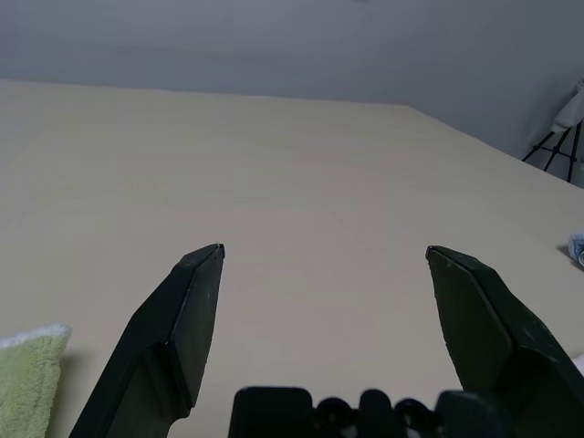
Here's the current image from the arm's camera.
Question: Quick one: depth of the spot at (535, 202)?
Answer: Around 605 mm.

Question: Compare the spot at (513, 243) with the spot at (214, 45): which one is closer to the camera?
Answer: The spot at (513, 243).

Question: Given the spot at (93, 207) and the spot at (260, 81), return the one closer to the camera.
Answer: The spot at (93, 207).

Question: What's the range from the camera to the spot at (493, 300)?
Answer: Around 87 mm.

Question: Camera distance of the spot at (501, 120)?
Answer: Around 1718 mm.

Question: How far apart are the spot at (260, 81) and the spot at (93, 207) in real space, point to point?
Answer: Around 797 mm.

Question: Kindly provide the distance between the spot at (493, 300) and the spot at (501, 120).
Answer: Around 1962 mm.

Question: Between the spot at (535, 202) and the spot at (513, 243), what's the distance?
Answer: Around 188 mm.

